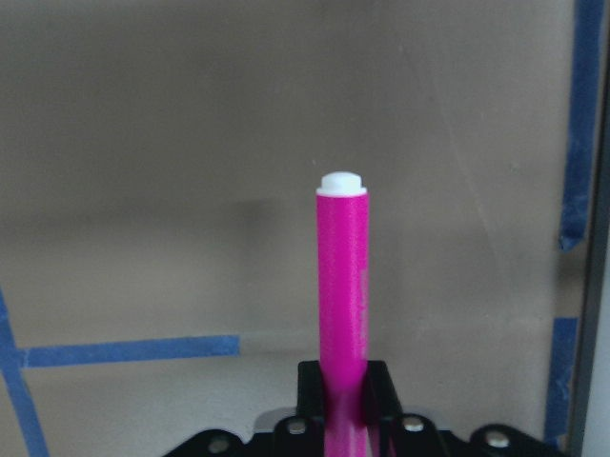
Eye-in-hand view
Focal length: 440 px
Looking at the spot at pixel <142, 431> and the spot at pixel <30, 88>, the camera sits closer to the spot at pixel <30, 88>.
Between the spot at pixel <134, 398> and the spot at pixel <384, 180>, the distance is 0.15 m.
In terms of distance to the camera, between the spot at pixel <169, 401> and the spot at pixel <291, 198> the larger belongs to the spot at pixel <169, 401>.
The spot at pixel <384, 180> is at a depth of 0.17 m.
The image puts the spot at pixel <212, 336> at a depth of 0.19 m.
